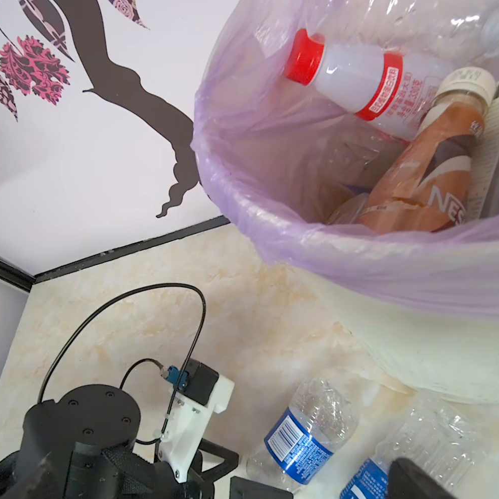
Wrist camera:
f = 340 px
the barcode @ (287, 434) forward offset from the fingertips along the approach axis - 7 inches
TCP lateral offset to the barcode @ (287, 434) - right by 3 inches
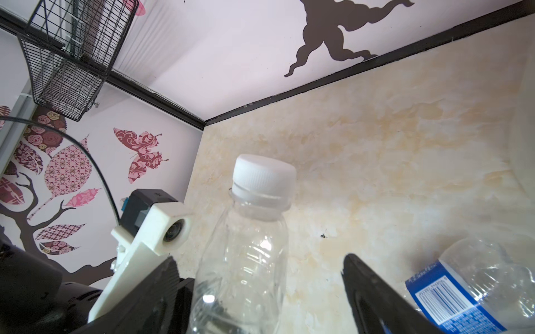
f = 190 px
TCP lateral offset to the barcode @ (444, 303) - right by 7 inches
